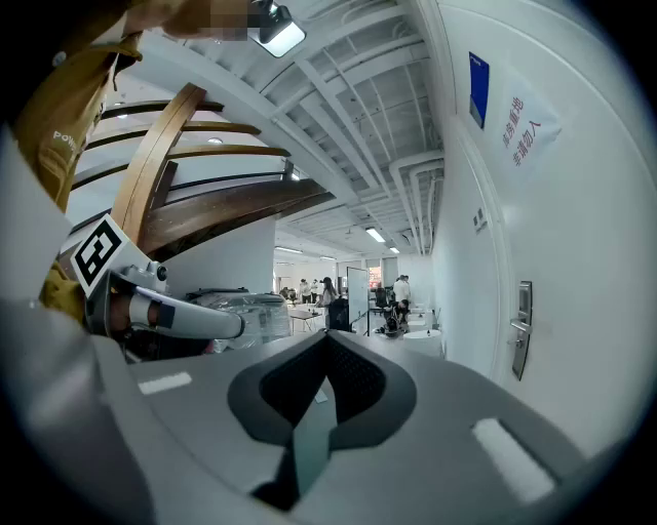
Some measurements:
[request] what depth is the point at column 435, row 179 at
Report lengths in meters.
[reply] The point at column 435, row 179 sits 1.3 m from the camera.
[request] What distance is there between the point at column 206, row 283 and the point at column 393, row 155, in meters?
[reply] The straight-line distance between the point at column 206, row 283 and the point at column 393, row 155 is 2.6 m.
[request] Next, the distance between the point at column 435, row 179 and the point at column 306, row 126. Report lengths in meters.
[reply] Between the point at column 435, row 179 and the point at column 306, row 126, the distance is 1.4 m.
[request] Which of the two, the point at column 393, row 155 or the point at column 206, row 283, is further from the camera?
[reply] Between the point at column 393, row 155 and the point at column 206, row 283, the more distant from the lens is the point at column 206, row 283.
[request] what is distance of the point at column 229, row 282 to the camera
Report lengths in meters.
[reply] The camera is separated from the point at column 229, row 282 by 2.0 m.
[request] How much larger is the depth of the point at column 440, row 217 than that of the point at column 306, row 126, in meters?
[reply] In this image, the point at column 440, row 217 is behind the point at column 306, row 126 by roughly 0.8 m.
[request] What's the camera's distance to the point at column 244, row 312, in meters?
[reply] The range from the camera to the point at column 244, row 312 is 0.9 m.
